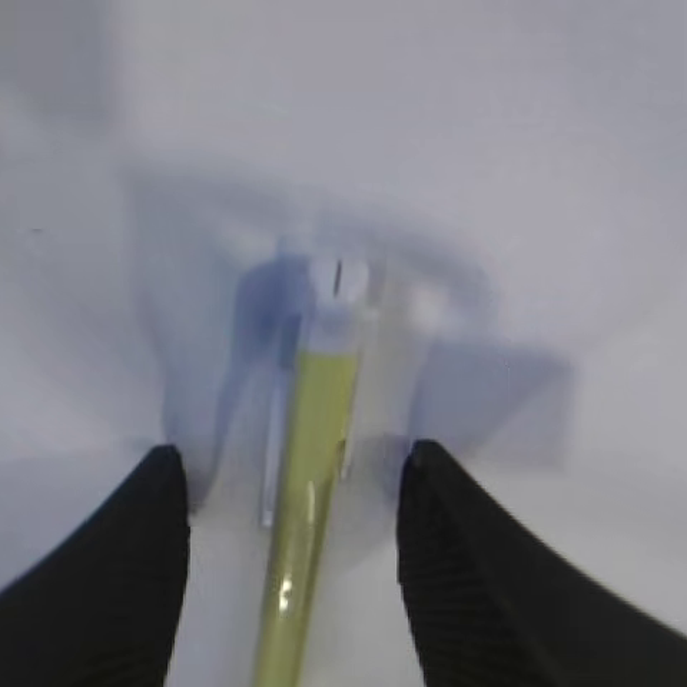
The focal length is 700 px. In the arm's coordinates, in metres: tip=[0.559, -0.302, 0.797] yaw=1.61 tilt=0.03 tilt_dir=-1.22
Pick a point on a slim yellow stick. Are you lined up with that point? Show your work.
Slim yellow stick: at (314, 501)
Going straight down, the gripper lands at: (288, 464)
Offset right in the image ≈ 0.005 m
Offset up in the image ≈ -0.001 m
Image right, in the arm's axes = (cos(yaw), sin(yaw)) = (cos(1.61), sin(1.61)) = (-0.039, 0.999)
Image up, in the arm's axes = (-sin(yaw), cos(yaw)) = (-0.999, -0.039)
Move = offset right × image right + offset up × image up = 0.005 × (-0.039, 0.999) + (-0.001) × (-0.999, -0.039) = (0.001, 0.005) m
Goal = tip + move = (0.559, -0.302) + (0.001, 0.005) = (0.560, -0.297) m
Distance to move = √(0.001² + 0.005²) = 0.005 m
Lined up (within 0.02 m)? 0.005 < 0.02, so yes
